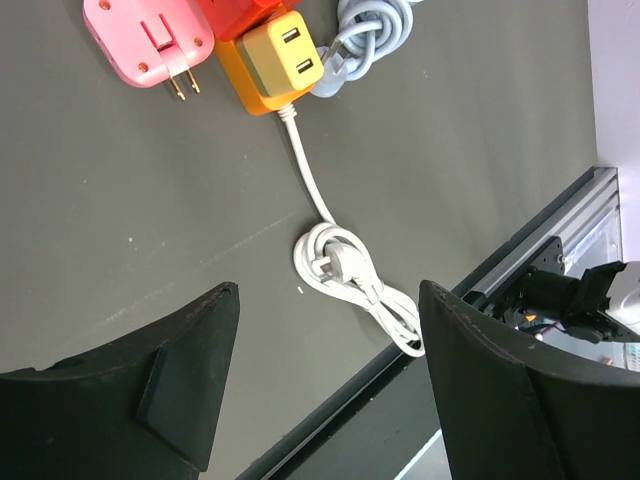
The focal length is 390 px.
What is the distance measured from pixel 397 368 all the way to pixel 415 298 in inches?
3.20

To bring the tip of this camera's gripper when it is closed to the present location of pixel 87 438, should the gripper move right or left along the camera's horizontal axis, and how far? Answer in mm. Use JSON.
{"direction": "left", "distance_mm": 38}

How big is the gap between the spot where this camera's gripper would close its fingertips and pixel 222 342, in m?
0.043

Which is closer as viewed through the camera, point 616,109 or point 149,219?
point 149,219

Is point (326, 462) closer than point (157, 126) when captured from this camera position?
No

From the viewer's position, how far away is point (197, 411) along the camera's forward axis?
0.341ft

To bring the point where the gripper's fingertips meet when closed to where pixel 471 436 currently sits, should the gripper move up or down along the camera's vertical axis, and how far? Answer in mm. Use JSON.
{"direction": "down", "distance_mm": 28}

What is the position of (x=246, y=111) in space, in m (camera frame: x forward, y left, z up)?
(0.291, 0.059, 0.096)

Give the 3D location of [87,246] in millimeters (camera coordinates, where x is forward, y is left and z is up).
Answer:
(247, 152, -4)

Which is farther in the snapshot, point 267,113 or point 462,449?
point 267,113

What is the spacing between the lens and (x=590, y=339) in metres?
0.446

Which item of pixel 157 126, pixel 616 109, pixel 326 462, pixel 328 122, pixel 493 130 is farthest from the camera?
pixel 616 109

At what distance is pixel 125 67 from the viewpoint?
230 mm

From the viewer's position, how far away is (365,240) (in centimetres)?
37.6

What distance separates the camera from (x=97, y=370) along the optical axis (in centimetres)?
6.8

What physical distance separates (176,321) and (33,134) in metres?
0.196

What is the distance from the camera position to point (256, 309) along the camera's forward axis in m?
0.322

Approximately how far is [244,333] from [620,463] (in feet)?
0.959

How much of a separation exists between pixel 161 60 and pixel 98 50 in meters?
0.037

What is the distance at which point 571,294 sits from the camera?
1.560 ft

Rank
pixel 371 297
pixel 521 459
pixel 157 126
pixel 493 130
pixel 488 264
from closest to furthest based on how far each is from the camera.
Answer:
pixel 521 459
pixel 157 126
pixel 371 297
pixel 493 130
pixel 488 264

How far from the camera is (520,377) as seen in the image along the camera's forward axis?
0.227 feet

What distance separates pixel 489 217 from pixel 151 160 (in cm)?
39.3

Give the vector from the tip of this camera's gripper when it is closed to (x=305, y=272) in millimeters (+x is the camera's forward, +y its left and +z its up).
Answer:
(185, 18, -8)

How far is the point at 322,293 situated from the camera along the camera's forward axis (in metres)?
0.357

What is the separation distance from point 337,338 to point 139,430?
312 millimetres

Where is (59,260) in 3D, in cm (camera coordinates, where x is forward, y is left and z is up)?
(24.0, 16.5, -1.2)
